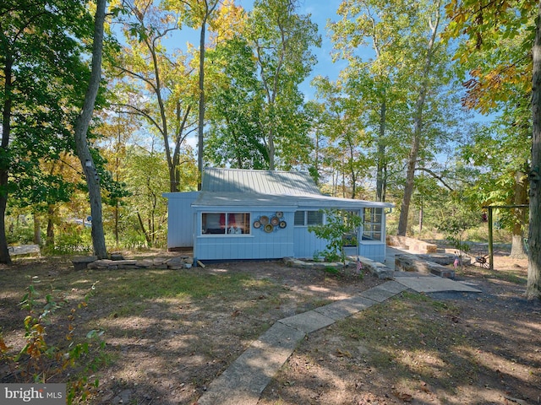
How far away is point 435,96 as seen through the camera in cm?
1479

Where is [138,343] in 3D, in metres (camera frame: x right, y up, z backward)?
(-1.91, -2.05, -3.57)

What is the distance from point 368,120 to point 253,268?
15652 millimetres

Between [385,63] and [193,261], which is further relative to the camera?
[385,63]

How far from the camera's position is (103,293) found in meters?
5.56

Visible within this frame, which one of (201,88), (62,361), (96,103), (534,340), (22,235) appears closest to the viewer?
(62,361)

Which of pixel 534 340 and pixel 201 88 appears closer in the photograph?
pixel 534 340

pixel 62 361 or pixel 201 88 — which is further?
pixel 201 88

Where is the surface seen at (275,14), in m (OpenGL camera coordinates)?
(0.29, 11.87, -15.56)

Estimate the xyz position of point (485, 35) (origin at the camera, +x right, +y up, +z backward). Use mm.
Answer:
(4653, 3611, -5332)

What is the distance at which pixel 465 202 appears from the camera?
45.9 ft

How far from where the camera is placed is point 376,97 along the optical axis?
17.2 metres

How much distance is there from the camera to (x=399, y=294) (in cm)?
567

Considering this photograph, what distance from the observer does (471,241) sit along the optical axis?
18.2 m

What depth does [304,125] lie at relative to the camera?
19484 millimetres

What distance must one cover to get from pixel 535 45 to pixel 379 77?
12.8m

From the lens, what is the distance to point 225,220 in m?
8.97

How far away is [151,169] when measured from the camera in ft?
51.8

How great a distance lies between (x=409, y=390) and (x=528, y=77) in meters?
7.21

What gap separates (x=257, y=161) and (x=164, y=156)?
7076 mm

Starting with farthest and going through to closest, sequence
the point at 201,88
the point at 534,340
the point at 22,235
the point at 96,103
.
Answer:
the point at 22,235
the point at 201,88
the point at 96,103
the point at 534,340

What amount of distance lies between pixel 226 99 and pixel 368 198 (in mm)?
19452

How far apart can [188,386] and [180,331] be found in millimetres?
1326
